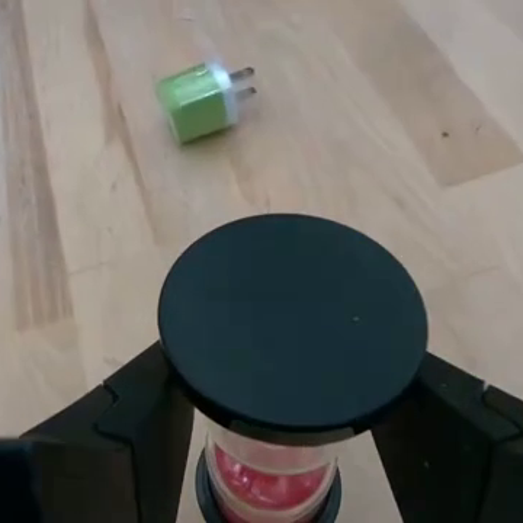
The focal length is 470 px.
the black round disc at x=294, y=326 width estimate: 4.5 cm
the black round disc at x=294, y=326 distance from lens: 8.1 cm
